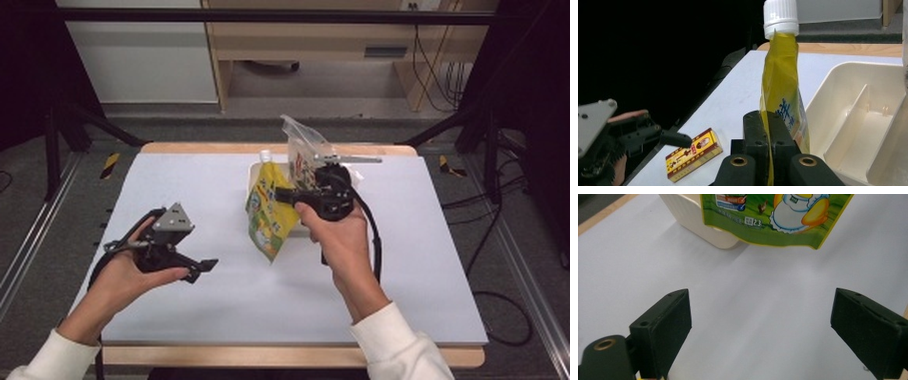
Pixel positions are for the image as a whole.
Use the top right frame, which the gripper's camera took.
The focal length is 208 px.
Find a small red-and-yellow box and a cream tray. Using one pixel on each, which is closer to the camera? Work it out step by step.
Small red-and-yellow box: pixel (692, 154), depth ≈ 41.5 cm
Cream tray: pixel (870, 129), depth ≈ 30.4 cm
Depths: 30.4 < 41.5
Closer: cream tray
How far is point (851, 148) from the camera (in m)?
0.298
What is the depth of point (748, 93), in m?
0.498
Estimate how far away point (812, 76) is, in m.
0.435
